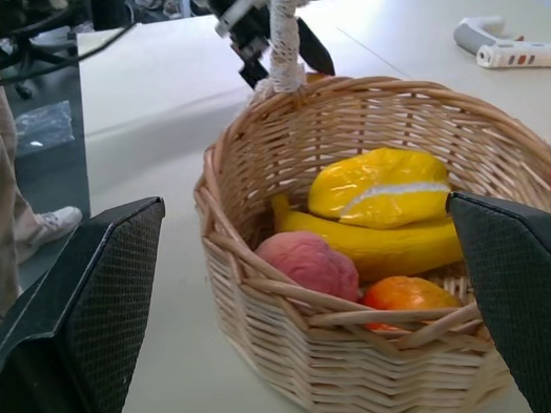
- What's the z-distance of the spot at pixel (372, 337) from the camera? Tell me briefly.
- Approximately 14.4 centimeters.
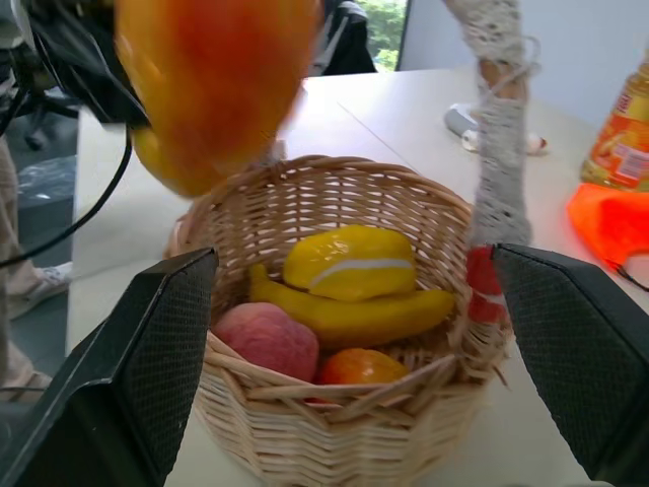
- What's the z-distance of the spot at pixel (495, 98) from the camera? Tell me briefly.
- Approximately 11.8 centimeters.
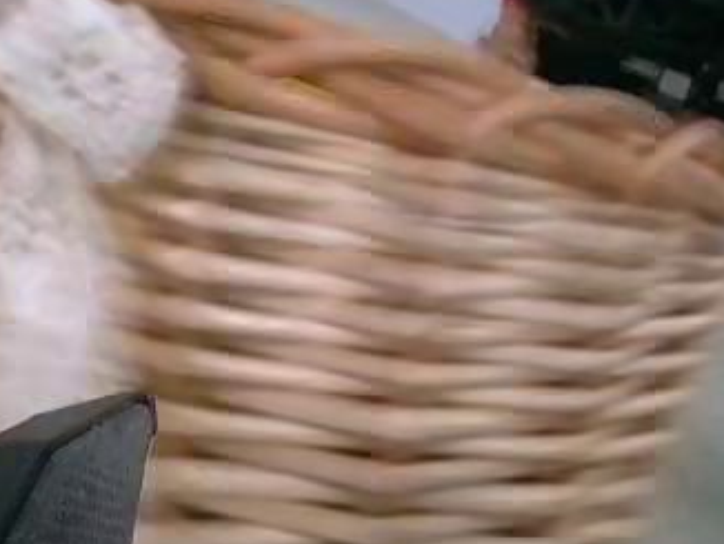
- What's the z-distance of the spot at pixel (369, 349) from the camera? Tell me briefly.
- Approximately 13.6 centimeters.
